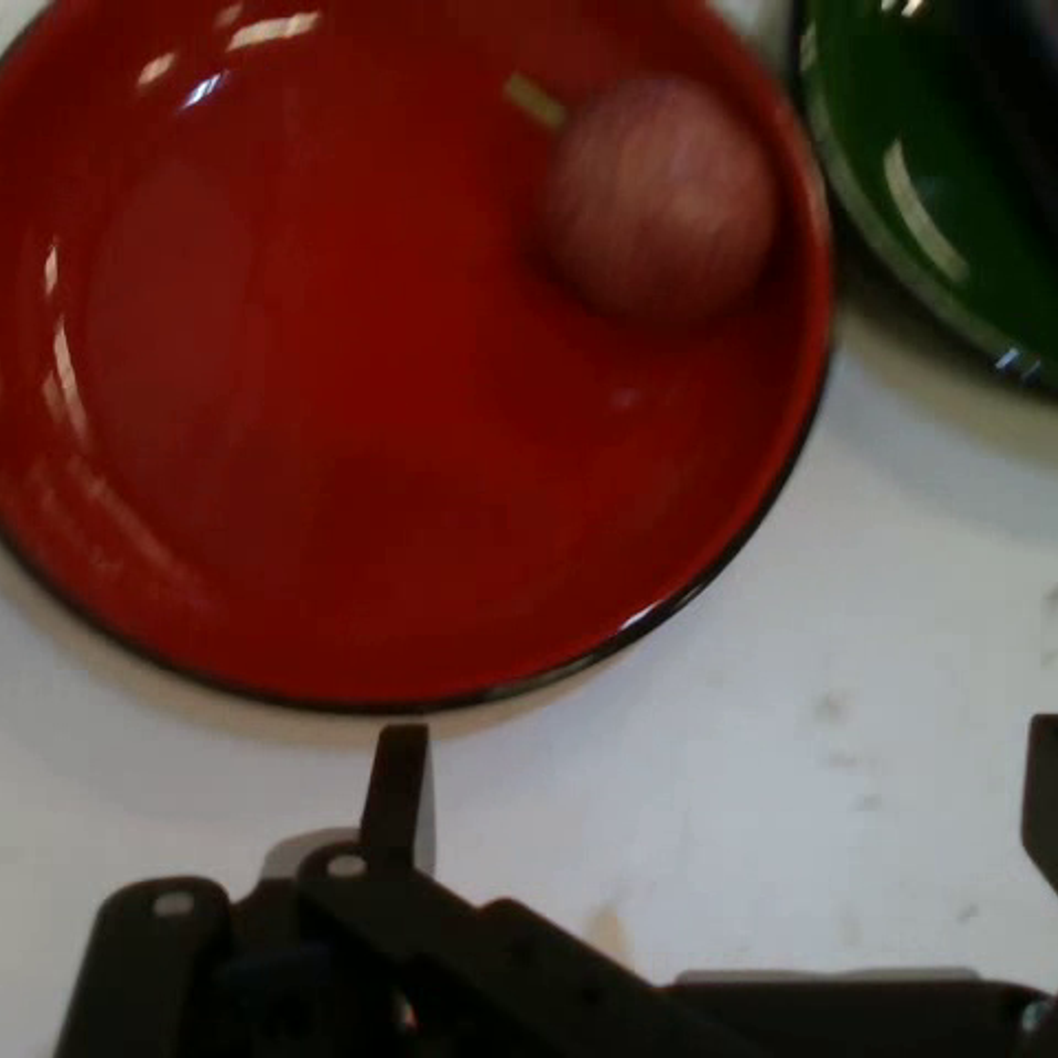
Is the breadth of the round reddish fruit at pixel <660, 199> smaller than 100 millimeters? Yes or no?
Yes.
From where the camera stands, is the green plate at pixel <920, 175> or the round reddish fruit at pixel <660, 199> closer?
The round reddish fruit.
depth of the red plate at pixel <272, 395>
Approximately 383 millimeters.
